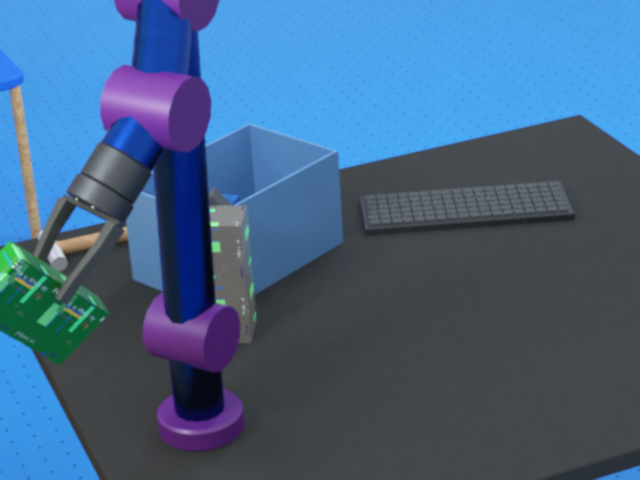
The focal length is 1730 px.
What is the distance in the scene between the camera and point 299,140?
2.888 m

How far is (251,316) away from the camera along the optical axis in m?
2.649

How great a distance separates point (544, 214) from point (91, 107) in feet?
8.303

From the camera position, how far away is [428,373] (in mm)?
2538

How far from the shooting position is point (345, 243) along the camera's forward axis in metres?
2.916

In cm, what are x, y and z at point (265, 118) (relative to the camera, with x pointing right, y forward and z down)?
(-16.0, 506.0, -35.6)

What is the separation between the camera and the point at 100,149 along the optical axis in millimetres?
2056

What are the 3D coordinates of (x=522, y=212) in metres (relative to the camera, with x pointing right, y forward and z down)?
(0.345, 2.945, -0.047)

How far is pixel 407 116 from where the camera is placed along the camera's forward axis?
16.457 ft

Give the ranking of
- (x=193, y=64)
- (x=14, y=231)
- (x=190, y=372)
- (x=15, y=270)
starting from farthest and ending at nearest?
1. (x=14, y=231)
2. (x=190, y=372)
3. (x=193, y=64)
4. (x=15, y=270)

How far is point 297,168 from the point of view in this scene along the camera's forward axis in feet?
9.574

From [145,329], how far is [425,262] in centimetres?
64.6

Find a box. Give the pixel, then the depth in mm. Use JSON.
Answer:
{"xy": [41, 308], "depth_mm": 2039}

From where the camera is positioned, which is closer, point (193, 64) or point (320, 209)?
point (193, 64)

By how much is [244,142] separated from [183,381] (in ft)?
2.280

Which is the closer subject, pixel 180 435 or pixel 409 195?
pixel 180 435

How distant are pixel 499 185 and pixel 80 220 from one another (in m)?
1.759

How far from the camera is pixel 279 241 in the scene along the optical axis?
2789mm
